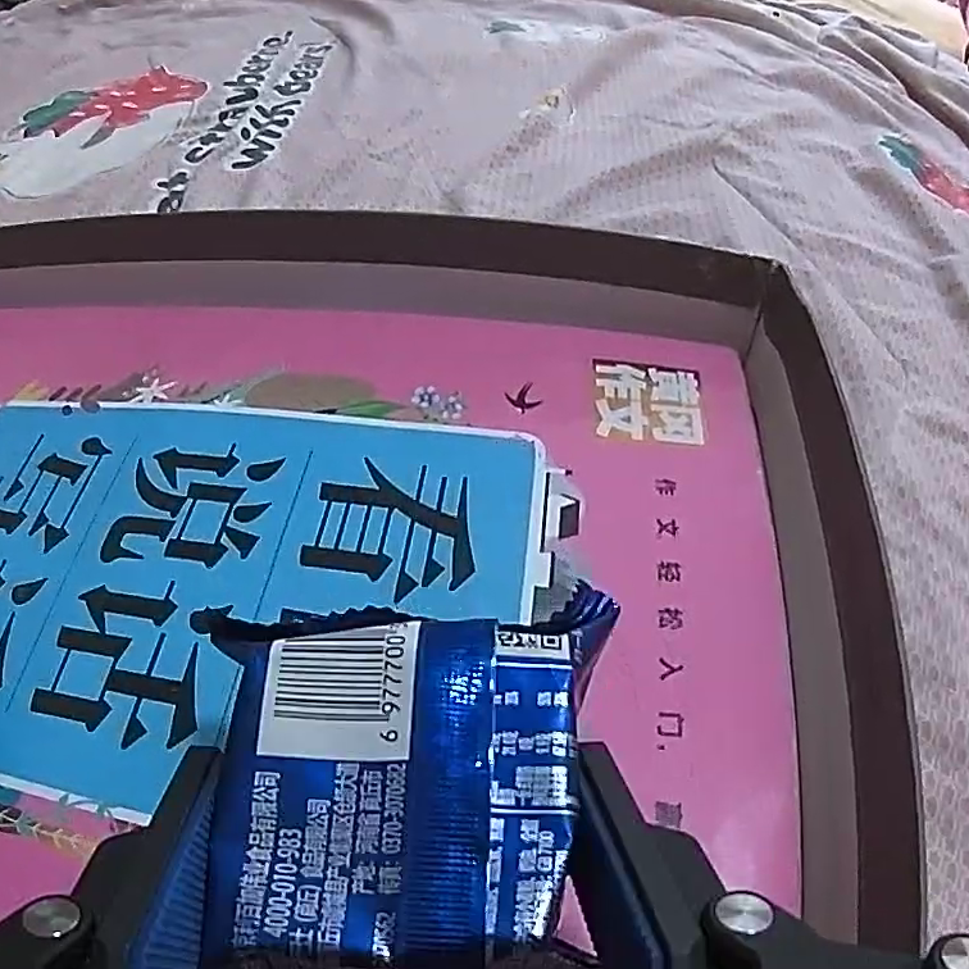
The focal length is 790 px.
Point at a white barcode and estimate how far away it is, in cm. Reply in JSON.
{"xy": [340, 696], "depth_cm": 10.6}
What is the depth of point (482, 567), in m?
0.174
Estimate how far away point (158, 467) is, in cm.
19.6
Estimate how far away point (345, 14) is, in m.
0.437
